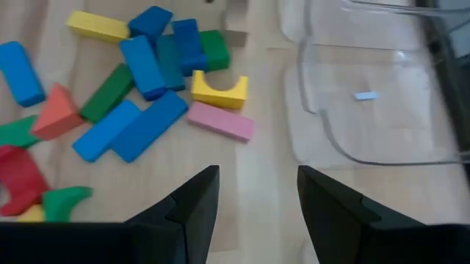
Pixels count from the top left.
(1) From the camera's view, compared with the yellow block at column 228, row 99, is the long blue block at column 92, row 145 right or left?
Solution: left
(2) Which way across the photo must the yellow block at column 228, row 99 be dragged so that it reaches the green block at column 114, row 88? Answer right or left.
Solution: left
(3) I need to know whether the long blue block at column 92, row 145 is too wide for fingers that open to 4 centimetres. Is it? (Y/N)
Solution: N
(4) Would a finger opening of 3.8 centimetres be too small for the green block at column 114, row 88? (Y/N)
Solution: N
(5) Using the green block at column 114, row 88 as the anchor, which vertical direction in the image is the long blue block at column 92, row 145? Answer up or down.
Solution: down
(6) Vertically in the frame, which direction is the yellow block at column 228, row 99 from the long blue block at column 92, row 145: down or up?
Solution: up
